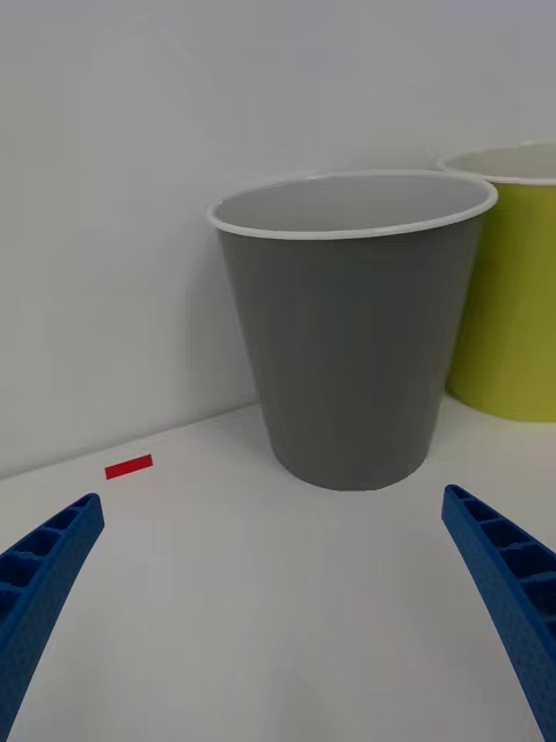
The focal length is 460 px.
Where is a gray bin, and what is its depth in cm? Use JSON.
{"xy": [349, 347], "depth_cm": 31.0}
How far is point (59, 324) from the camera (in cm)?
40.4
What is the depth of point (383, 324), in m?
0.299
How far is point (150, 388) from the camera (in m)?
0.464
